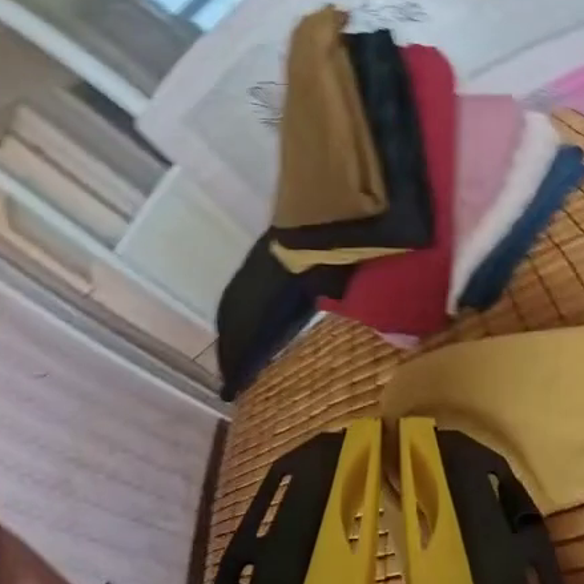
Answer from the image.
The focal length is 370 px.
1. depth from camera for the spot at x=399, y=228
34.6 centimetres.
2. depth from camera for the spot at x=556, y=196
38.1 centimetres.
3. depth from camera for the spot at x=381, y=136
31.1 centimetres.
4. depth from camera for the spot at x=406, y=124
30.5 centimetres.
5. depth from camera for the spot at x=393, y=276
39.5 centimetres.
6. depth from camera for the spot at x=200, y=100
84.6 centimetres.
